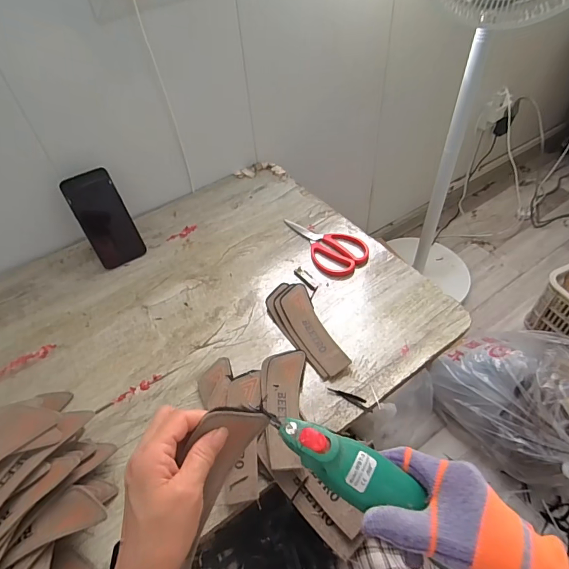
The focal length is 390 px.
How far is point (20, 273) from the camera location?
29.86 inches

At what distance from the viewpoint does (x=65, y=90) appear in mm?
635

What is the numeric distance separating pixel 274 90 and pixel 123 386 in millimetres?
705

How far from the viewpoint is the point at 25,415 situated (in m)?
0.448

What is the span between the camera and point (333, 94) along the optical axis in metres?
1.009

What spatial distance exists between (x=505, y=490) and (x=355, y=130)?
1.014m

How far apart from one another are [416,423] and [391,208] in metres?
0.824

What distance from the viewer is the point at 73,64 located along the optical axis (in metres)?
0.622

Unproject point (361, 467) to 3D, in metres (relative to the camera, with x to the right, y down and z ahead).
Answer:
(0.057, 0.136, 0.291)

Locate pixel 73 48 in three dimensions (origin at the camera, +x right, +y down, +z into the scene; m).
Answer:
(-0.331, -0.369, 0.611)

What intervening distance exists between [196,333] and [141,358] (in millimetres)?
89

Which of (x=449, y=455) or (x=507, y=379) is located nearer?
(x=507, y=379)

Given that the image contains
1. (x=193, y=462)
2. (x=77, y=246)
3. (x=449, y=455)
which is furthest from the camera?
(x=449, y=455)

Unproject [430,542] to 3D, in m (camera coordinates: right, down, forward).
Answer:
(0.100, 0.176, 0.266)

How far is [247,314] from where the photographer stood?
640 mm

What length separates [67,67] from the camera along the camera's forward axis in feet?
2.034

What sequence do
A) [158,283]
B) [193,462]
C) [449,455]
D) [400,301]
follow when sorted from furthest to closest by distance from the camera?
1. [449,455]
2. [158,283]
3. [400,301]
4. [193,462]

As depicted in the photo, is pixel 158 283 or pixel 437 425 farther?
pixel 437 425

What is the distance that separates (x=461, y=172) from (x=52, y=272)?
1.525m

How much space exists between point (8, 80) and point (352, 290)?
621mm

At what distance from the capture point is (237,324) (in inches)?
24.70

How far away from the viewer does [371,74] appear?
1017 millimetres

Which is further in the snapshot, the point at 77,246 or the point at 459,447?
the point at 459,447
